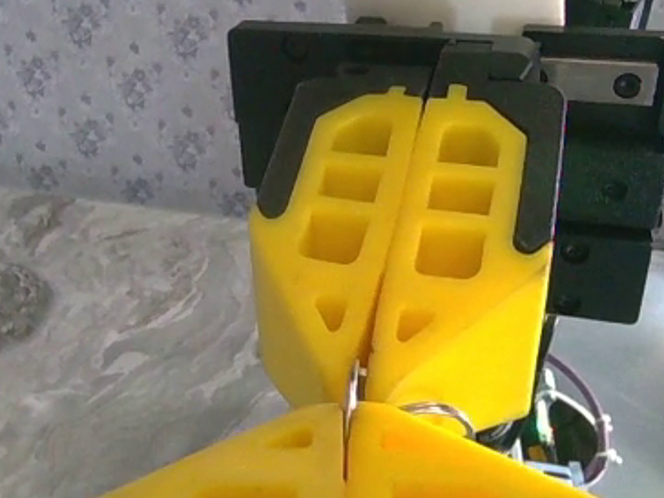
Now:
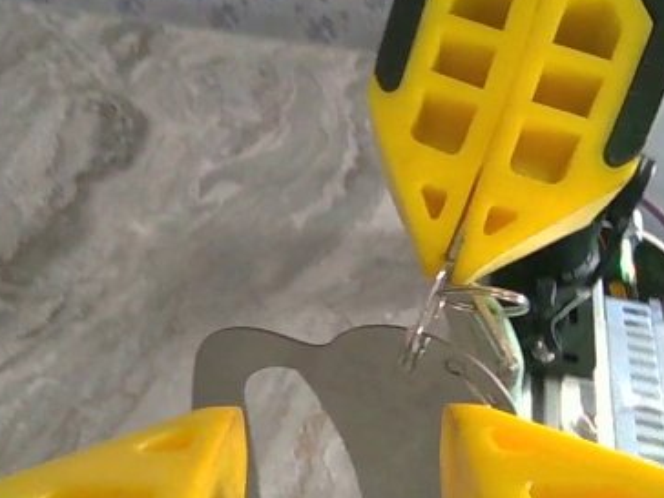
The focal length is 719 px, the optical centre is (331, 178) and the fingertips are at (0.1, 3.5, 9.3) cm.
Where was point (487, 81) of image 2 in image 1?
[377, 196]
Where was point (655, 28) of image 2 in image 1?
[529, 138]
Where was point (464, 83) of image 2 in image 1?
[353, 200]
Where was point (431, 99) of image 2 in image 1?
[319, 218]
